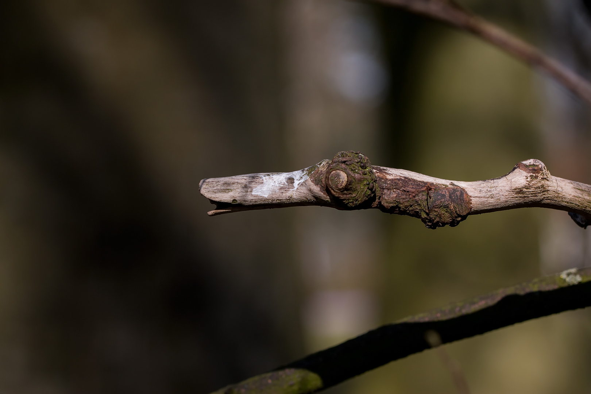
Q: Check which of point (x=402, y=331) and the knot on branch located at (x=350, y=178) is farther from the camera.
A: point (x=402, y=331)
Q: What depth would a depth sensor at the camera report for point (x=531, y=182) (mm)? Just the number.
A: 267
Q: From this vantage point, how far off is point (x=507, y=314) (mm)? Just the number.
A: 317
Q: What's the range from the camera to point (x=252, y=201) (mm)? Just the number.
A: 259
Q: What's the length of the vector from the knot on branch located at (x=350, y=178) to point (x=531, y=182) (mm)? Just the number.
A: 98
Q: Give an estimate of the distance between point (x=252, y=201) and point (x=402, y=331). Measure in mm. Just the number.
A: 135
